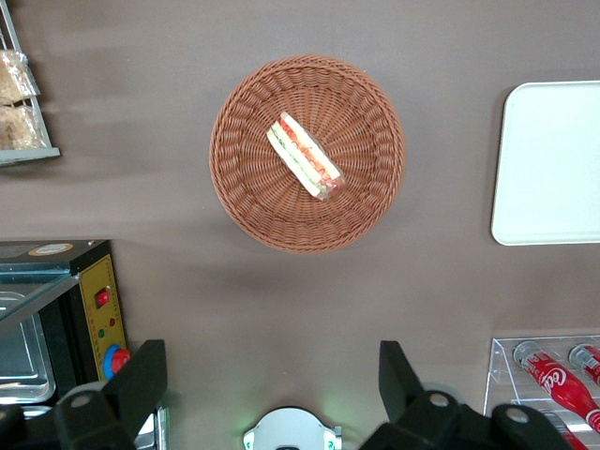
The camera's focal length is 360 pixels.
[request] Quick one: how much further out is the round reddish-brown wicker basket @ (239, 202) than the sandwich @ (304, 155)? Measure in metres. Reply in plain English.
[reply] 0.080 m, approximately.
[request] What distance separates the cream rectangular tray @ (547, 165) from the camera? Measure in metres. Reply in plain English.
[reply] Around 0.602 m.
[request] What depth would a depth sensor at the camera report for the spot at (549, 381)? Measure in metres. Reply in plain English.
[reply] It's about 0.602 m away.
